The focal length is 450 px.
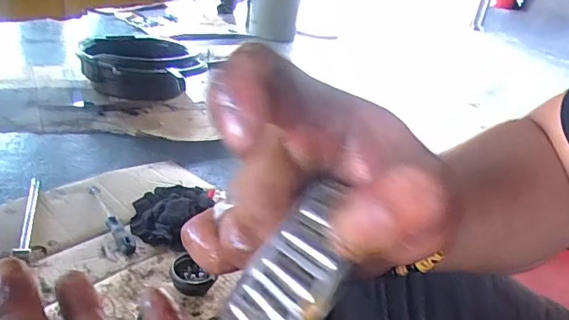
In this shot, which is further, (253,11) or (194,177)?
(253,11)

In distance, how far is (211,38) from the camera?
2252 millimetres

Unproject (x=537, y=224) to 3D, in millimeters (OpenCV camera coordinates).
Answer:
(171, 43, 303)

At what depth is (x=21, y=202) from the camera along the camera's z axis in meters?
0.818

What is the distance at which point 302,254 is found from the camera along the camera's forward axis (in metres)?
0.137

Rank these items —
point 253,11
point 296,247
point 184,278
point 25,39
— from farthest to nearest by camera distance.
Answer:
point 253,11 → point 25,39 → point 184,278 → point 296,247

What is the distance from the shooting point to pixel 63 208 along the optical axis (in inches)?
32.76

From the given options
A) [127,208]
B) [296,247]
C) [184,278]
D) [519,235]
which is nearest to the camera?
[296,247]

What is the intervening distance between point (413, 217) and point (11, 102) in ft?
4.477

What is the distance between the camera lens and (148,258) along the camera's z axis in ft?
2.484

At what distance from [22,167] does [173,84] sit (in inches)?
19.35

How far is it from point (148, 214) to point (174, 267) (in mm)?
198

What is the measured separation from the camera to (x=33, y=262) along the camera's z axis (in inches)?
28.03

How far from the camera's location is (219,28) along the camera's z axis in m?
2.728

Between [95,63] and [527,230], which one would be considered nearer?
[527,230]

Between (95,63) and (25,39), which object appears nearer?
(95,63)

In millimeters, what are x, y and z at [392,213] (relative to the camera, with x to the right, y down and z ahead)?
(32, 16, 134)

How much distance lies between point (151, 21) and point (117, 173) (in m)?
1.701

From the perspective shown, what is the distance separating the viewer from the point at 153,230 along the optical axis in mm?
807

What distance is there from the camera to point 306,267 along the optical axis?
13.6 centimetres

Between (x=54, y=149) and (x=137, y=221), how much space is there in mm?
380

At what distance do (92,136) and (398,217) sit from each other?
3.772 ft

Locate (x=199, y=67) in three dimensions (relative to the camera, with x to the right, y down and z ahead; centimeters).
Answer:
(-26.8, -29.3, 140.9)
